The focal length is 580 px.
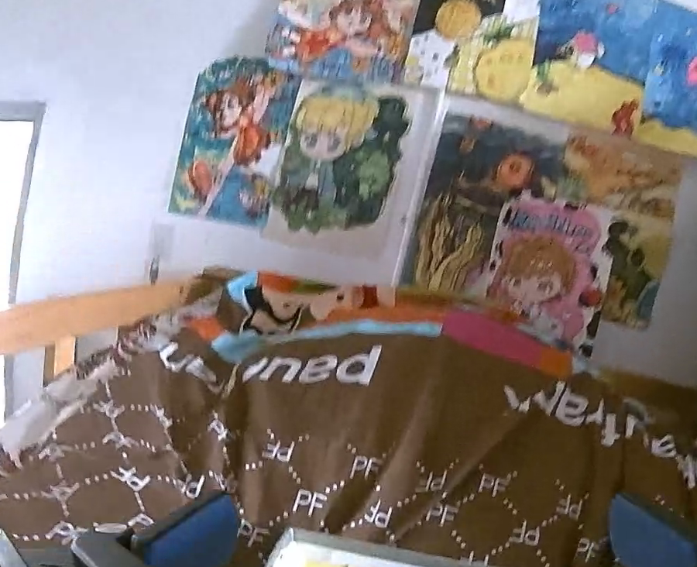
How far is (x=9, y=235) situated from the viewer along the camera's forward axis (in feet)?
4.680

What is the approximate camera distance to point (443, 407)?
0.702 metres

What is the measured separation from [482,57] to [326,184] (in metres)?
0.426

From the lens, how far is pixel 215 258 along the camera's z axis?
128.3 cm

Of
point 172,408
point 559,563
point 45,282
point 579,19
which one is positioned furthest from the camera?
point 45,282

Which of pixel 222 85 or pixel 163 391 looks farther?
pixel 222 85

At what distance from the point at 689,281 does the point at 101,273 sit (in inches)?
53.38

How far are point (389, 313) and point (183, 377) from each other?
32.5 centimetres

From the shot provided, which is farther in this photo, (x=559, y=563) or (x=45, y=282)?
(x=45, y=282)

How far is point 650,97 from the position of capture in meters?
1.066

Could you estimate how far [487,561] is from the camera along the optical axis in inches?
21.76

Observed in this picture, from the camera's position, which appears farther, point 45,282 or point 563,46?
point 45,282

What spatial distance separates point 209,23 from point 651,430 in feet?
4.132

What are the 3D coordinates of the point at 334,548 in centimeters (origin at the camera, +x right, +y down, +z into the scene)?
(-1.9, 26.4, 54.2)

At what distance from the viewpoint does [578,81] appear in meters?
1.101

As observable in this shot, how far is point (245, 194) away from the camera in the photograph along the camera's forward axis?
1263mm

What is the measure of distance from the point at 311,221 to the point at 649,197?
712 mm

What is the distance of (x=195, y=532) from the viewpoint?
0.116 metres

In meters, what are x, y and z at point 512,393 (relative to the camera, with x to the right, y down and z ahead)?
(0.214, 0.143, 0.729)

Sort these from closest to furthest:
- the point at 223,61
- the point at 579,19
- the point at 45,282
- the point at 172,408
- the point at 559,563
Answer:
the point at 559,563, the point at 172,408, the point at 579,19, the point at 223,61, the point at 45,282

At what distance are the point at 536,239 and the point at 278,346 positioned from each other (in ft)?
1.905

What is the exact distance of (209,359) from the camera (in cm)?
87.7

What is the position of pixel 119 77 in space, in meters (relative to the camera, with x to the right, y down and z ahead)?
(-0.588, -0.532, 1.329)
